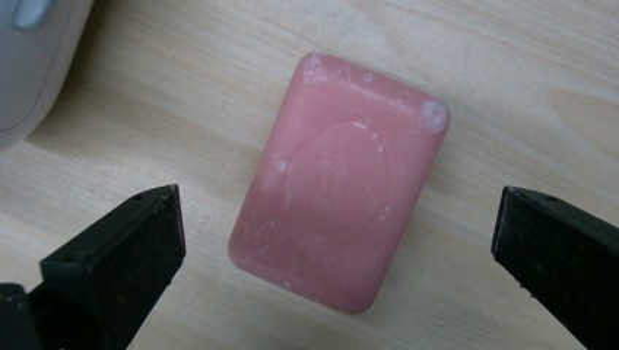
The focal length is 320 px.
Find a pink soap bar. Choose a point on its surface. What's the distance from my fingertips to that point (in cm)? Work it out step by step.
Where the fingertips would meet: pixel (334, 193), depth ≈ 11.2 cm
Pink soap bar: pixel (359, 129), depth ≈ 9.8 cm
Ahead = object depth − fingertip depth = 9.8 − 11.2 = -1.4 cm
Right of the fingertips ≈ 0.7 cm
Down from the fingertips ≈ -2.1 cm
Straight-line distance = √(ahead² + right² + down²) = √((-1.4)² + 0.7² + (-2.1)²) = 2.6 cm
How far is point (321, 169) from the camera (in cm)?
9.9
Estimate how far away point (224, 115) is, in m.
0.13
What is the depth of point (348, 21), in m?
0.12
